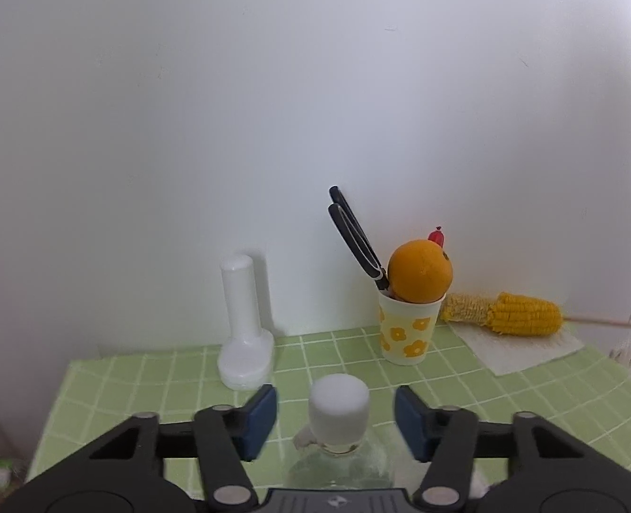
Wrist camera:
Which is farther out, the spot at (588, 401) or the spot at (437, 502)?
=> spot at (588, 401)
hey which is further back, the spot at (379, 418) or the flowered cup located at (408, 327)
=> flowered cup located at (408, 327)
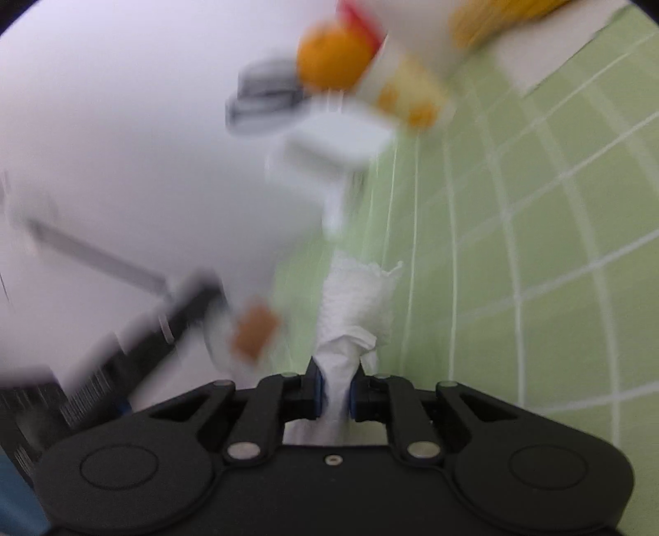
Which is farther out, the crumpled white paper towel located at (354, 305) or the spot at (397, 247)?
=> spot at (397, 247)
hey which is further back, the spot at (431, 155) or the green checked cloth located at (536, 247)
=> spot at (431, 155)
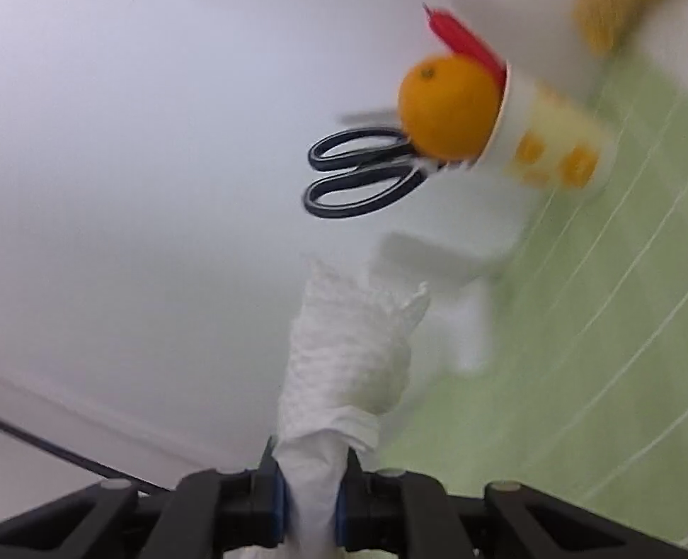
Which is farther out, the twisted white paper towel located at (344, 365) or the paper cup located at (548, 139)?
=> paper cup
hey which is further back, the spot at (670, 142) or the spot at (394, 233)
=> spot at (394, 233)
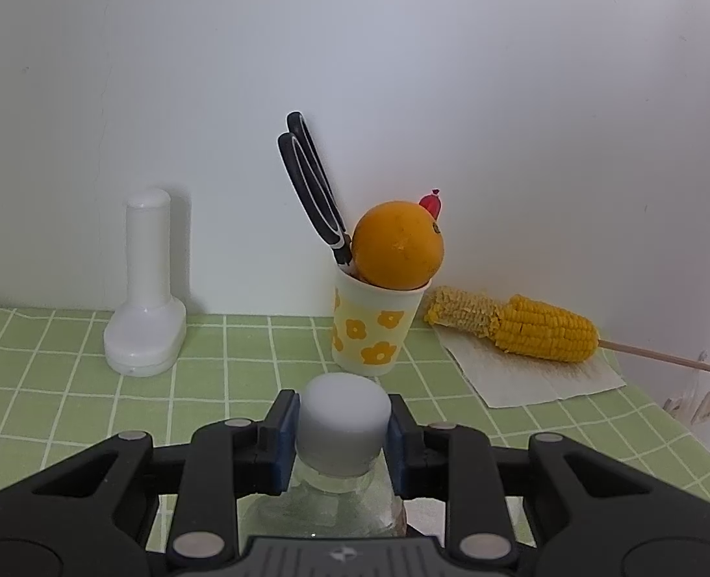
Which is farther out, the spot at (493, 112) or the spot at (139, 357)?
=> spot at (493, 112)
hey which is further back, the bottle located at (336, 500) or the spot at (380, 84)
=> spot at (380, 84)
